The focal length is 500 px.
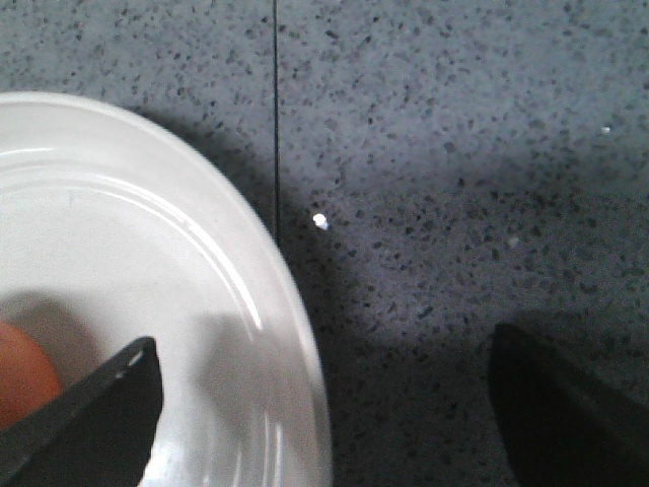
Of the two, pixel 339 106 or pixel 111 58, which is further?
pixel 111 58

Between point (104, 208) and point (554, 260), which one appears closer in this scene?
point (554, 260)

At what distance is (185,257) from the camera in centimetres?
14.4

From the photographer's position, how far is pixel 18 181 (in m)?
0.16

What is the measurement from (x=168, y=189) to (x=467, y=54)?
0.10 metres

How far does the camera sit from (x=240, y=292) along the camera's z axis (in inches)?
5.26

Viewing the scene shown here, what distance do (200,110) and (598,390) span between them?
0.445 feet

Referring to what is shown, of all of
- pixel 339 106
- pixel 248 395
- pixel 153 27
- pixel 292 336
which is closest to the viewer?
pixel 292 336

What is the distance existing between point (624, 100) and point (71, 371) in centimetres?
17.5

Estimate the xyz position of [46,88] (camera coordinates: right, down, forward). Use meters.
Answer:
(-0.098, -0.051, 0.179)

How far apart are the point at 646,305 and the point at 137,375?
12.2 cm

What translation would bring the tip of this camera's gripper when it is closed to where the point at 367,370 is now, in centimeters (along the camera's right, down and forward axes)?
(1.0, 0.6, 1.9)

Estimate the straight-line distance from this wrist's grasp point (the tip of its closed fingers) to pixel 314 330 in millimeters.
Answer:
25

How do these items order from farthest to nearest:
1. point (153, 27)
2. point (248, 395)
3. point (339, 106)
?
1. point (153, 27)
2. point (339, 106)
3. point (248, 395)

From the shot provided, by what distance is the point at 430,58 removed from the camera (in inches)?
6.07

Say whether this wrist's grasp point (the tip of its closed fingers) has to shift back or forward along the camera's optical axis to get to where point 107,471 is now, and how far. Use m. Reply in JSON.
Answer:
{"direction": "back", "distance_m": 0.027}

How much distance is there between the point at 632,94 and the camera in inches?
5.52

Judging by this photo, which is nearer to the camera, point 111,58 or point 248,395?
point 248,395

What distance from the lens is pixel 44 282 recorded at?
0.16m

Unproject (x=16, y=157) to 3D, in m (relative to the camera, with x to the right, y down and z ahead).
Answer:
(-0.096, -0.023, 0.160)

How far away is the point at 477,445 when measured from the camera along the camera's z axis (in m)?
0.13

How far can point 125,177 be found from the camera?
0.488 feet

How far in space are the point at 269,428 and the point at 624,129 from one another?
124 mm

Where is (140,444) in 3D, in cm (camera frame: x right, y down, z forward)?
(-3.7, 4.3, 10.2)

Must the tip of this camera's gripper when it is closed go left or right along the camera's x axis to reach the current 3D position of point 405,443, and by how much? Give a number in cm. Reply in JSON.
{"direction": "right", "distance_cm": 1.9}

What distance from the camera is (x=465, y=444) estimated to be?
0.417 feet

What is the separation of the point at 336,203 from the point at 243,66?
5.8 cm
